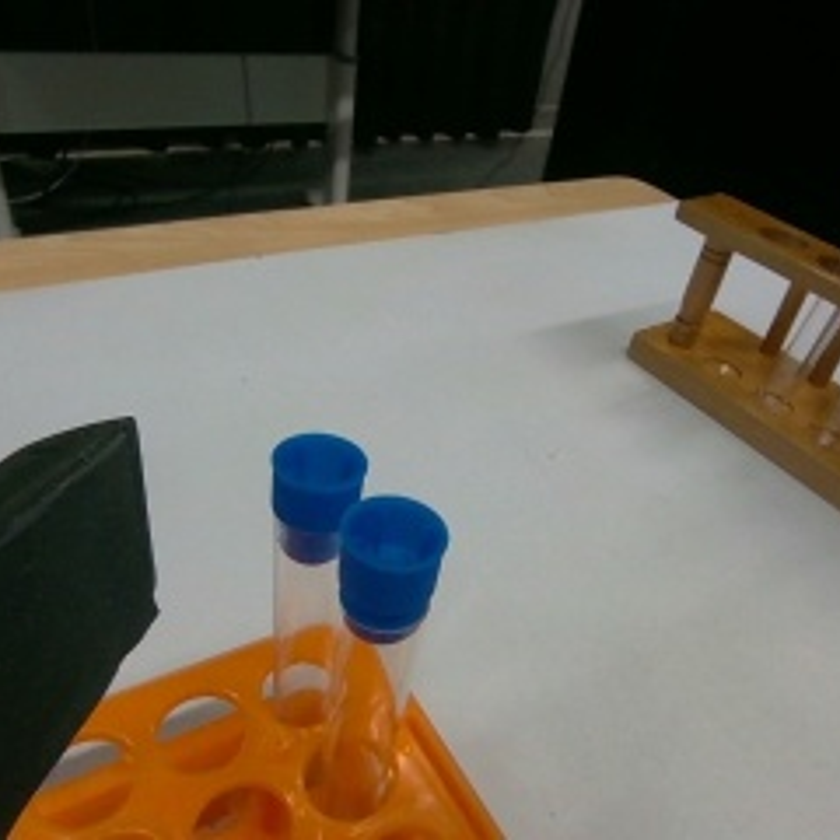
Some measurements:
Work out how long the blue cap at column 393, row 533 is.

22 millimeters

